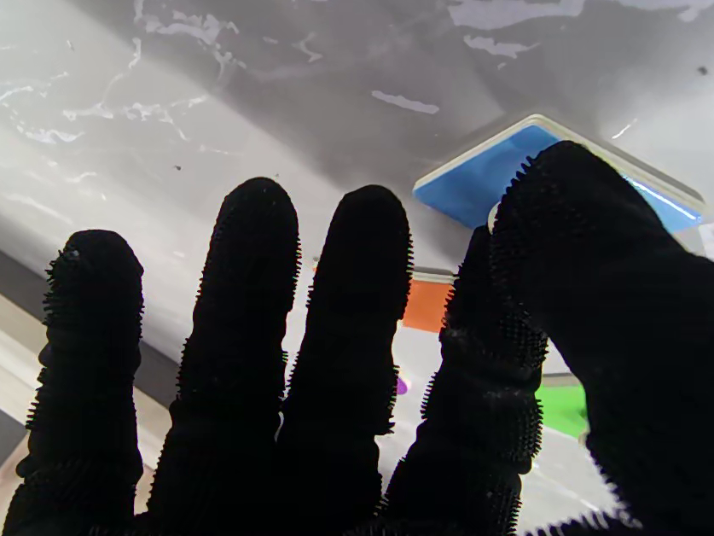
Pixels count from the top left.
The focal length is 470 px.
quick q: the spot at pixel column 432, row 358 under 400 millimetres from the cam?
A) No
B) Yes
B
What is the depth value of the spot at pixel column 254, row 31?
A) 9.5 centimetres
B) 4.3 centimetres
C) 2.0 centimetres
A
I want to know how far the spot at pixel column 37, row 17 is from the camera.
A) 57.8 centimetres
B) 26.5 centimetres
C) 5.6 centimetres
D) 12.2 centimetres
D
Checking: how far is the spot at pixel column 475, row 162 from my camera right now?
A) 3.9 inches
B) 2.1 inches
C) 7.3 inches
A
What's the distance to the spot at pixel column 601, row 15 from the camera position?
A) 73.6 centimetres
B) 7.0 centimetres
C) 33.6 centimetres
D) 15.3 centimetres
B
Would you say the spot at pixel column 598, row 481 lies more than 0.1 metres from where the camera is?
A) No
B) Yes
B
